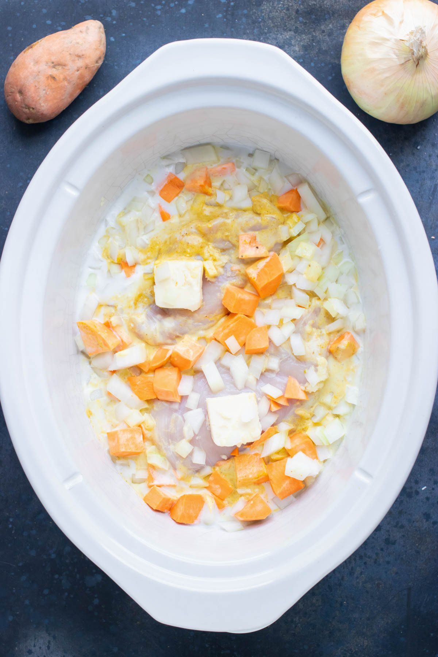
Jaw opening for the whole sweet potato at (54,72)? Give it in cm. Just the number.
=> 4.5
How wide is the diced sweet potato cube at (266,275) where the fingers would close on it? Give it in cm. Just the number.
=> 2.4
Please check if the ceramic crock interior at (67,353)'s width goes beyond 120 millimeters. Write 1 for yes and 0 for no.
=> 1
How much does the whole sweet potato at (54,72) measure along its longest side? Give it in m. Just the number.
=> 0.081
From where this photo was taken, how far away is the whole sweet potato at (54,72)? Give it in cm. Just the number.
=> 41.9
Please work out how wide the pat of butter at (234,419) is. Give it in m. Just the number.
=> 0.033
